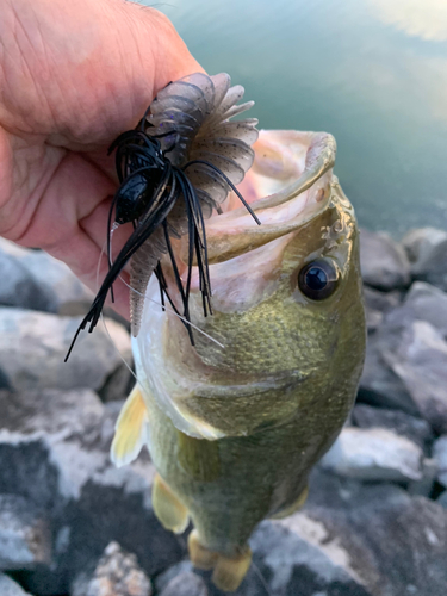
### Say the depth of the fishing lure at (175, 187). (in inches)
It's about 7 inches away.

### The black jig at (153, 212) — how wide is it in reality in inches?
About 2 inches.

### What would the fishing lure at (175, 187) measure tip to tip in inches?
Looks like 5 inches.

### depth of the black jig at (153, 212)
(in inches)
The black jig at (153, 212) sits about 7 inches away.

